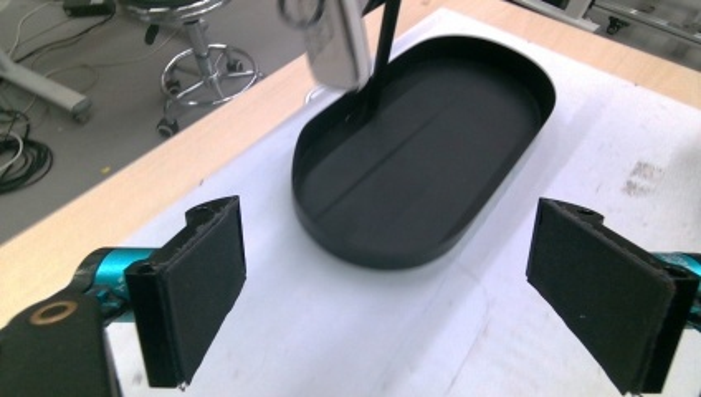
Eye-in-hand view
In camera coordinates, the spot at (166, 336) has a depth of 2.6 in.
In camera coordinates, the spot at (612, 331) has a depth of 2.8 in.
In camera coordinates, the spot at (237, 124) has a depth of 14.6 in.
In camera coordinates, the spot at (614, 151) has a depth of 13.5 in.
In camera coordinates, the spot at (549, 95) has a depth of 13.9 in.
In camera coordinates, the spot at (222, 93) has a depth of 46.8 in.
